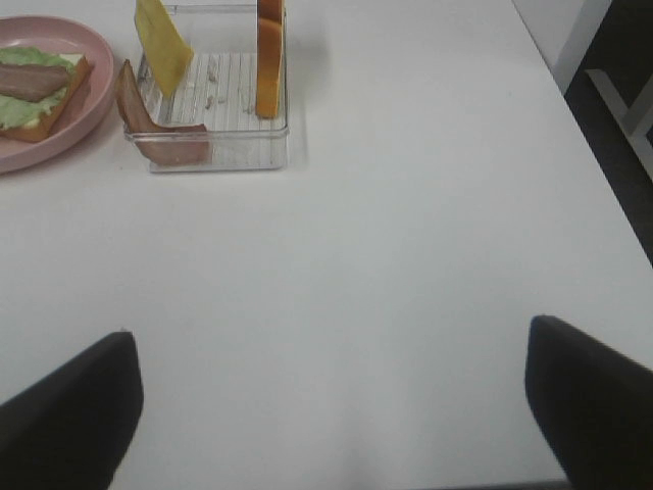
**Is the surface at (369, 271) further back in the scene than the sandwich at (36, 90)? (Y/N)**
N

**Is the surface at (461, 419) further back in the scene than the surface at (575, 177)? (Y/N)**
N

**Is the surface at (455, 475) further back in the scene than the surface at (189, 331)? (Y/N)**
N

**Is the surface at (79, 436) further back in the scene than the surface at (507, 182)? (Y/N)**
N

